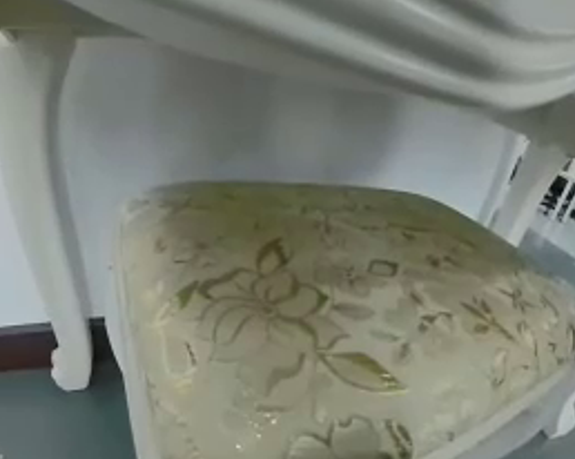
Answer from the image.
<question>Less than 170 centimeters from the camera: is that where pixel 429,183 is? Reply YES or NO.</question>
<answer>YES</answer>
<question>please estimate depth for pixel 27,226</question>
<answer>34.5 centimeters from the camera.</answer>
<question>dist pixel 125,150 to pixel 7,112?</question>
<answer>Around 18.4 centimeters, point to point.</answer>
